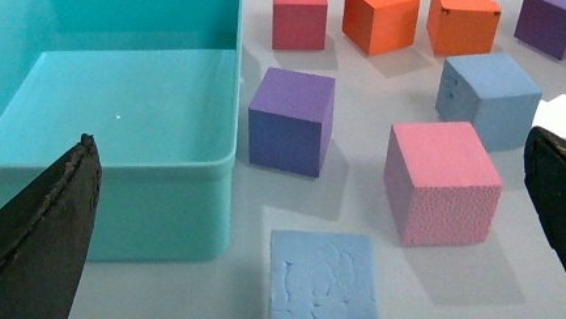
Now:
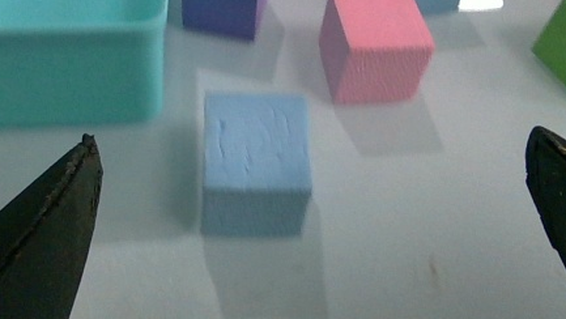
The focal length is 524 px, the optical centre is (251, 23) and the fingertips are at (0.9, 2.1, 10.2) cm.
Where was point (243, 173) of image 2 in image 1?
[309, 318]
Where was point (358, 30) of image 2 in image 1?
[422, 168]
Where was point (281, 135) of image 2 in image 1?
[347, 278]
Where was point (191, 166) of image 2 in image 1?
[257, 309]
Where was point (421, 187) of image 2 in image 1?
out of view
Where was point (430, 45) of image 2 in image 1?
[498, 184]
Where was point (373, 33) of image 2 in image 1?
[437, 171]
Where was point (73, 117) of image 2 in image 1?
[143, 252]
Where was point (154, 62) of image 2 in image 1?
[222, 199]
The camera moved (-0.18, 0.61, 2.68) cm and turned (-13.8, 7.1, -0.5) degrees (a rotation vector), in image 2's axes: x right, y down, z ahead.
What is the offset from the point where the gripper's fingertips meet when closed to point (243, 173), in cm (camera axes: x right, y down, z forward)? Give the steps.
In image 1: (309, 318)
Lens distortion: small
Without the rotation = (309, 318) rotated by (13.8, -7.1, 0.5) degrees = (239, 168)
Shift in y = 168 - 173 = -5 px, too small to triangulate
Depth by eye ≈ 26.4 cm
Right of the camera = (x - centre x) · depth / focal length = (243 - 251) · 26.4 / 524 = -0.4 cm
Down from the camera = (y - centre y) · depth / focal length = (173 - 23) · 26.4 / 524 = 7.6 cm
From the fingertips = (right, down, depth) - fingertips = (-0.4, 7.6, 26.4) - (0.9, 2.1, 10.2) = (-1.3, 5.5, 16.2) cm
Would closing now pinch that exact spot? no
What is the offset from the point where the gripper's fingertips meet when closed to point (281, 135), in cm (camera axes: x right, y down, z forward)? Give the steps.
In image 1: (347, 278)
Lens distortion: small
Without the rotation = (347, 278) rotated by (13.8, -7.1, 0.5) degrees = (274, 134)
Shift in x = 274 - 281 = -7 px, too small to triangulate
Depth by eye ≈ 28.2 cm
Right of the camera = (x - centre x) · depth / focal length = (281 - 251) · 28.2 / 524 = 1.6 cm
Down from the camera = (y - centre y) · depth / focal length = (135 - 23) · 28.2 / 524 = 6.0 cm
From the fingertips = (right, down, depth) - fingertips = (1.6, 6.0, 28.2) - (0.9, 2.1, 10.2) = (0.7, 3.9, 18.0) cm
Would closing now pinch that exact spot? no
